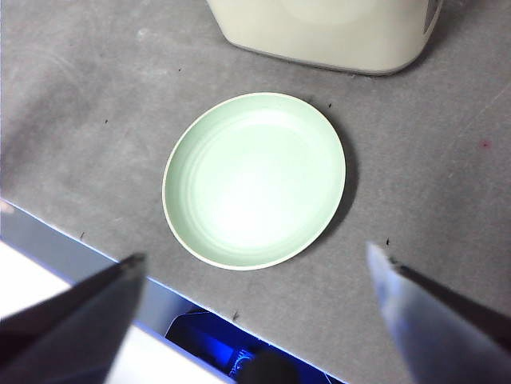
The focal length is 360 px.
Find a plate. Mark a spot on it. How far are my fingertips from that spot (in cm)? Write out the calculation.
Where the fingertips would meet: pixel (261, 260), depth ≈ 13.4 cm
Plate: pixel (254, 176), depth ≈ 39.5 cm
Ahead = object depth - fingertip depth = 39.5 - 13.4 = 26.1 cm
Right of the fingertips ≈ -0.8 cm
Down from the fingertips ≈ -4.2 cm
Total distance = sqrt(ahead^2 + right^2 + down^2) = sqrt(26.1^2 + (-0.8)^2 + (-4.2)^2) = 26.4 cm
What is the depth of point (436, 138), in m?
0.362
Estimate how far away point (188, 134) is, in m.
0.410
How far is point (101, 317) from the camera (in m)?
0.098
